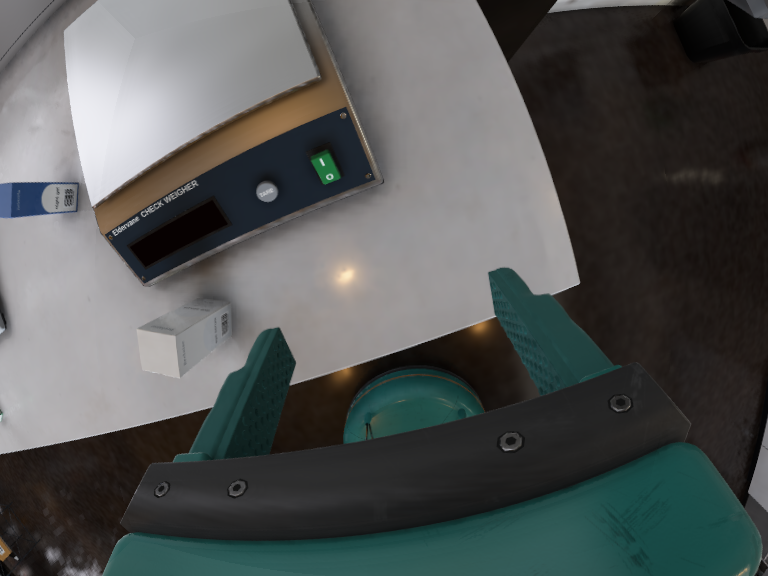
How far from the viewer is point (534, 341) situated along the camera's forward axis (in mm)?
98

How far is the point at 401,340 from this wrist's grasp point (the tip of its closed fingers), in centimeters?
21.8

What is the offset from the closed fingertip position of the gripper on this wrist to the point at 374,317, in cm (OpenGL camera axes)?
(-1.0, -1.6, -20.9)

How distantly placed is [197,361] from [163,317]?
5.1 cm

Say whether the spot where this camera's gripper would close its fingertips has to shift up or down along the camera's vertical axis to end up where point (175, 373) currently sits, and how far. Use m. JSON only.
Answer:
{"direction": "down", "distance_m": 0.057}

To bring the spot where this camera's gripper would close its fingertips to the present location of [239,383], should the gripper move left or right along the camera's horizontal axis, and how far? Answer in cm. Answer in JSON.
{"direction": "left", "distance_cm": 5.1}

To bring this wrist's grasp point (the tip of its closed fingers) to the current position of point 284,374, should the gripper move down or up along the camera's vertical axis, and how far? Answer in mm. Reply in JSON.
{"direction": "down", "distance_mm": 21}

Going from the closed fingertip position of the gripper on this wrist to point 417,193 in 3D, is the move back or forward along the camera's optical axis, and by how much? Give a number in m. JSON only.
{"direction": "forward", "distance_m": 0.183}

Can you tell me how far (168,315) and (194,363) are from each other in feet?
0.173

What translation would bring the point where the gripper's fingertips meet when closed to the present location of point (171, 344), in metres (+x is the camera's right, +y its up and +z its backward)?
(-0.170, -0.032, -0.106)

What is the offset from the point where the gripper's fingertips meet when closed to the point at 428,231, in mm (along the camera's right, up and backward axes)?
(41, 67, -190)

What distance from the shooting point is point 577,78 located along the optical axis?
110.3 cm

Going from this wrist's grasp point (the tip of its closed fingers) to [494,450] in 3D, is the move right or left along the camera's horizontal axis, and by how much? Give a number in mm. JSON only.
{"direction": "right", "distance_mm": 17}

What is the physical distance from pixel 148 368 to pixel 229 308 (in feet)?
0.375

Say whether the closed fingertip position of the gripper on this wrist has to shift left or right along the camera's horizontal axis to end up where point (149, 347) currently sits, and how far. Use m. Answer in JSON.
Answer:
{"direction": "left", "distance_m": 0.195}

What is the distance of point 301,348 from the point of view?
37.1 cm

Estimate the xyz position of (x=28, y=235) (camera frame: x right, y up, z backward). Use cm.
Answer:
(-51.9, 7.7, -35.6)

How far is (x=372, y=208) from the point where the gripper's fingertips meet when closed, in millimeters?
207

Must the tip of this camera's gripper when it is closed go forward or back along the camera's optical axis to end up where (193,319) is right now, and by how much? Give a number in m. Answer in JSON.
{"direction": "forward", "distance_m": 0.145}

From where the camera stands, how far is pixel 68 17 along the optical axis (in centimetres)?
28.7
